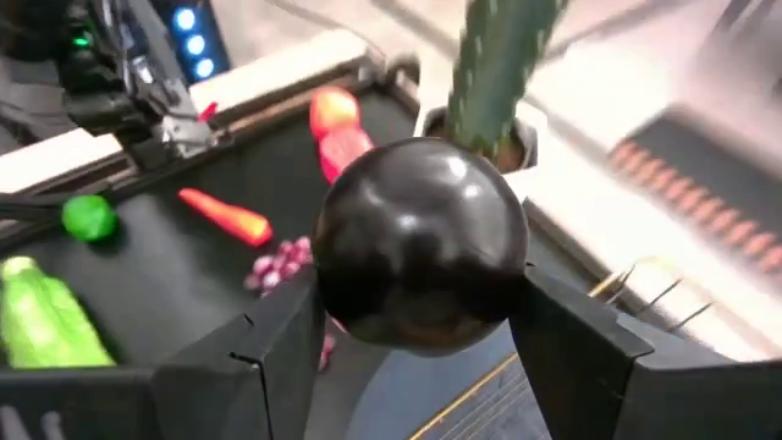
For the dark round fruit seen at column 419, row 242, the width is 0.05 m.
